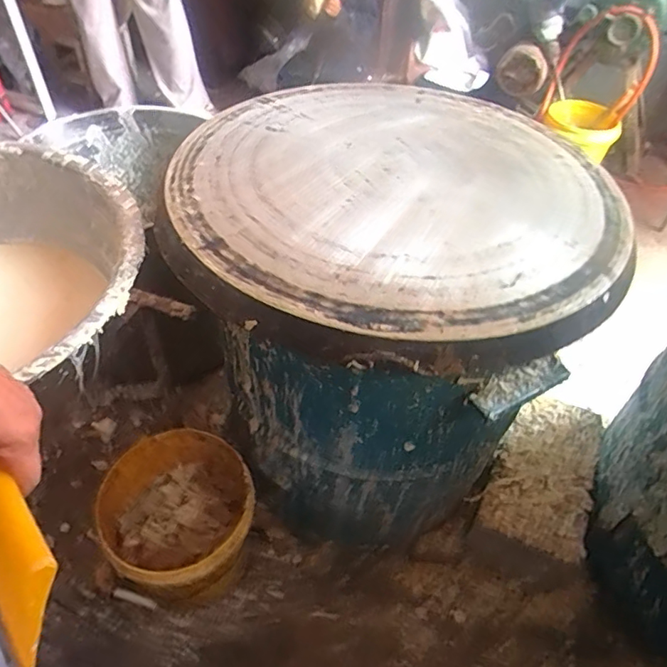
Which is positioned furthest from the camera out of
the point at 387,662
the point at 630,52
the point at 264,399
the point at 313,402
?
the point at 630,52

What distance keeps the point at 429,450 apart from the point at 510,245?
327 millimetres

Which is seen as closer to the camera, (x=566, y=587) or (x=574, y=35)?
(x=566, y=587)

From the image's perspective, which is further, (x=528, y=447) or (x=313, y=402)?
(x=528, y=447)

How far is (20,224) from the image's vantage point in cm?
87.7

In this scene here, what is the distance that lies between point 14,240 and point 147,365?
0.43 m

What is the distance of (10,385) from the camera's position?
357mm

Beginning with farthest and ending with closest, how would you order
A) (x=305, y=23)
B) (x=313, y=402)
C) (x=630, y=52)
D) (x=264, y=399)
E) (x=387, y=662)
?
(x=305, y=23)
(x=630, y=52)
(x=387, y=662)
(x=264, y=399)
(x=313, y=402)

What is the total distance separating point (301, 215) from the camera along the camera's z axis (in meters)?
0.64

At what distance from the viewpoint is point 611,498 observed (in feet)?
3.36

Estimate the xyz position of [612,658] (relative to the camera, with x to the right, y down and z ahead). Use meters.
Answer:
(0.518, 0.603, 0.971)

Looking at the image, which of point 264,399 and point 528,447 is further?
point 528,447

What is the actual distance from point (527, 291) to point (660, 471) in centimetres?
62.2

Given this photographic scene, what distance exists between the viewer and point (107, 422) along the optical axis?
1256mm

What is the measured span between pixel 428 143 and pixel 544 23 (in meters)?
1.29

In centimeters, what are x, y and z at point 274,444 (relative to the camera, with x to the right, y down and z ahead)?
(-9.8, 18.2, 86.0)

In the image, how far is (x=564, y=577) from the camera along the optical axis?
41.54 inches

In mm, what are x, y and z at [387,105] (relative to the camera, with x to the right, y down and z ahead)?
(89, -377, 864)

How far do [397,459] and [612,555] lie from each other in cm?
57.2

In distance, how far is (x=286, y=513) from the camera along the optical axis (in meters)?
1.02

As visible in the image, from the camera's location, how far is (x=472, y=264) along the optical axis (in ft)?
1.96

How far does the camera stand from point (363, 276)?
577 millimetres

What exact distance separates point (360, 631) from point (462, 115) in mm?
945
